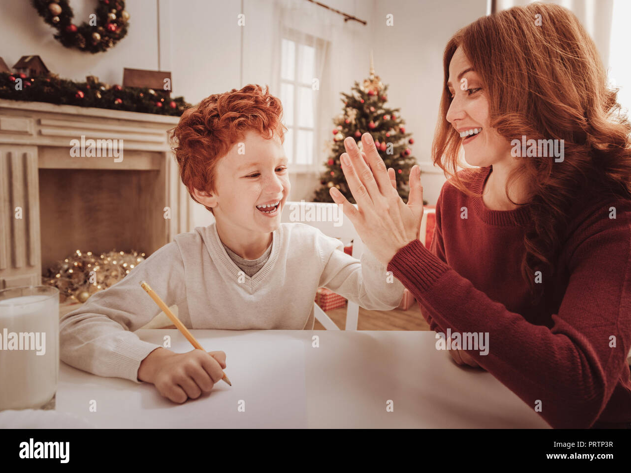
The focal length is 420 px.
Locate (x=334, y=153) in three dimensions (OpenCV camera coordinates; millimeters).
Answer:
(196, -846, 4293)

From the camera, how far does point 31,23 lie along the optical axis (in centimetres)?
279

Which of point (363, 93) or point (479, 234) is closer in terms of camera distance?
point (479, 234)

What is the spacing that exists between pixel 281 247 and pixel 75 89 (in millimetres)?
2245

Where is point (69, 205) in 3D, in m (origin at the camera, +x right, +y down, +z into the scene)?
(-1.90, -0.24, 3.25)

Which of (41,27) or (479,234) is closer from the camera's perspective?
(479,234)

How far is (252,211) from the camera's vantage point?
1008 millimetres

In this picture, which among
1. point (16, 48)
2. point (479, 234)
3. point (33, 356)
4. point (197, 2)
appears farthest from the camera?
point (197, 2)

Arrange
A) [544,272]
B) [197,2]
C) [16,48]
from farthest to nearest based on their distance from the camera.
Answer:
[197,2] > [16,48] > [544,272]

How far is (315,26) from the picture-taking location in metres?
4.52

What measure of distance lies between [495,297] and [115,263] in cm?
272

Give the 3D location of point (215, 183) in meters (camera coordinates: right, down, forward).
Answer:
(-0.25, -0.13, 1.05)

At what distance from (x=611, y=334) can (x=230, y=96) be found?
0.93 meters

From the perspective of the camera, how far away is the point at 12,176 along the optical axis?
8.26ft

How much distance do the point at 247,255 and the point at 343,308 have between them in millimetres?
2716

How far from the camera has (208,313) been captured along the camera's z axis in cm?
106

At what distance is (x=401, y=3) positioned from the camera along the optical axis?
192 inches

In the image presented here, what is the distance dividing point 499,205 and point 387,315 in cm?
264

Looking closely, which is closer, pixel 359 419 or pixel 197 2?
pixel 359 419

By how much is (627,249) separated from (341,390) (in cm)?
52

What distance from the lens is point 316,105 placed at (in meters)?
4.69

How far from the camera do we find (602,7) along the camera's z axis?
299 cm

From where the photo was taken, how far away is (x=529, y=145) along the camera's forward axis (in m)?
0.82
